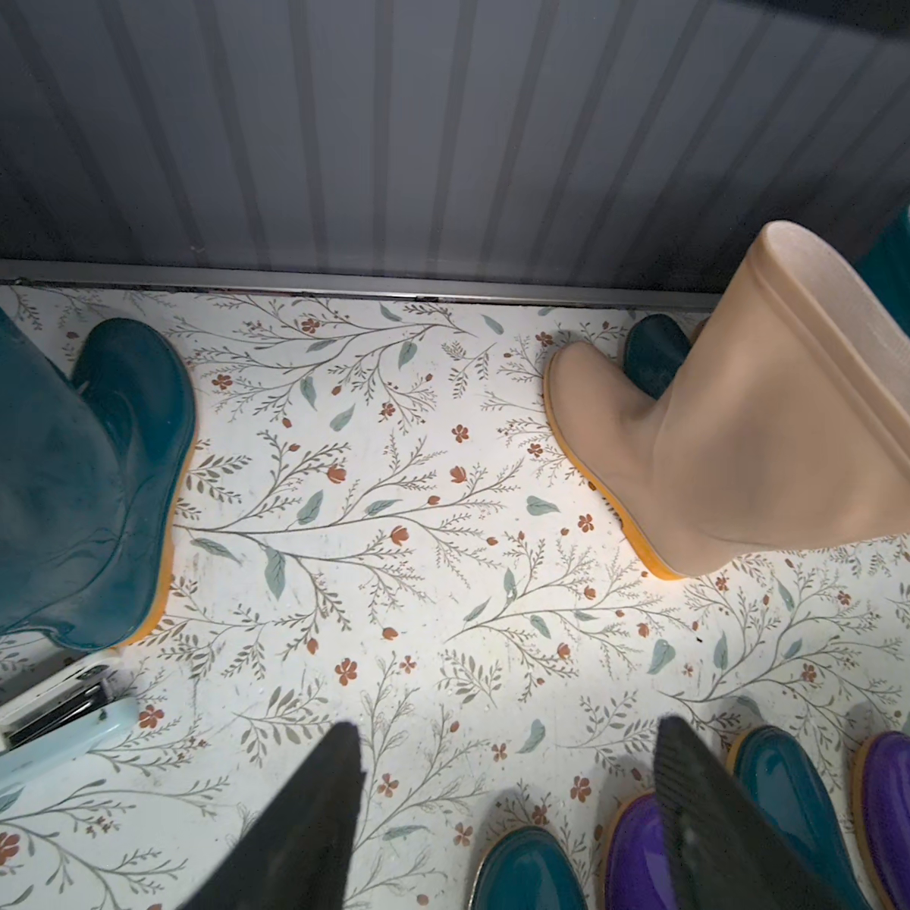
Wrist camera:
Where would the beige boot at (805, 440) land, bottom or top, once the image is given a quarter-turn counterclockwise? Top.
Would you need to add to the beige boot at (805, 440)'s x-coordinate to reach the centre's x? No.
